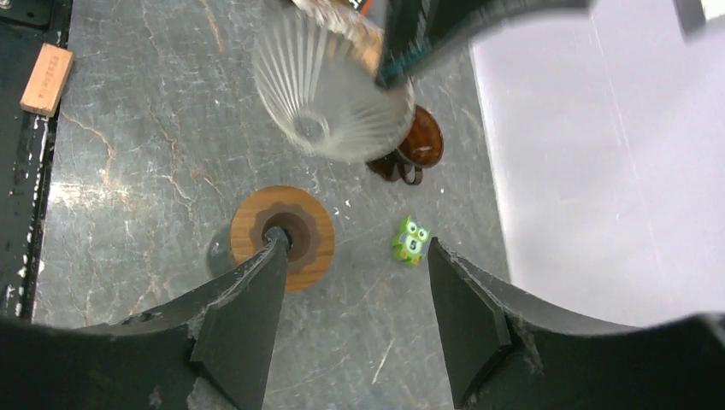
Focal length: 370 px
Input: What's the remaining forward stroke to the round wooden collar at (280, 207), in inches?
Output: Roughly 5.3 in.
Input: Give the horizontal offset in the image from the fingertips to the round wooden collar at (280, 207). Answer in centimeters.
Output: Looks like 7.3 cm left.
